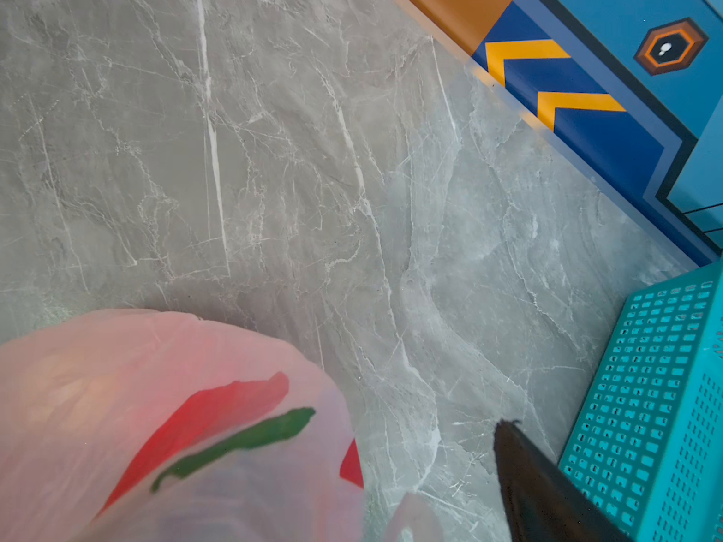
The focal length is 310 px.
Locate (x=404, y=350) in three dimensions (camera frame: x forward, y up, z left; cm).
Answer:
(29.3, -6.9, -4.1)

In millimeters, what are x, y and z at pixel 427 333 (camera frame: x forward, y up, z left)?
(300, -56, -64)

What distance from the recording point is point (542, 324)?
33.0 cm

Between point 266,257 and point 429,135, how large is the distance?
0.668ft

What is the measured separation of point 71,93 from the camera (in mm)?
253

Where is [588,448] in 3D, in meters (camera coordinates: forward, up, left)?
(0.288, -0.154, -0.211)

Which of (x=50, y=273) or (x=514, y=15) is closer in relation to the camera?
(x=50, y=273)

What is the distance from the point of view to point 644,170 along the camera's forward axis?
361mm

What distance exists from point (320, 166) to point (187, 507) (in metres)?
0.264

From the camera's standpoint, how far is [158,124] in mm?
265

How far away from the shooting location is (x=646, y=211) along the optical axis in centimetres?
38.8

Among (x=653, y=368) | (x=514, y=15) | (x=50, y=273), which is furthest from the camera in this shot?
(x=514, y=15)

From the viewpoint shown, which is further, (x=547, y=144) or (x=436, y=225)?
(x=547, y=144)

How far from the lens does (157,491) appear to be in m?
0.199

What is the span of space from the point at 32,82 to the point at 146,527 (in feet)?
1.107

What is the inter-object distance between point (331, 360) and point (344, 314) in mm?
39

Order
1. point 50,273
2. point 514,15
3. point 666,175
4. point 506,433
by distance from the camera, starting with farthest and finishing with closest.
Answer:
point 666,175 > point 514,15 > point 50,273 > point 506,433

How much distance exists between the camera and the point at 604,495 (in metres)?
0.249

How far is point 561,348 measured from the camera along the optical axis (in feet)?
1.090

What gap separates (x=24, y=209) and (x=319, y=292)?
0.228m

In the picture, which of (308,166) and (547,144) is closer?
(308,166)

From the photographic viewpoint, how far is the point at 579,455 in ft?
0.960

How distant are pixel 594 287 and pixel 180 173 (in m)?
0.442
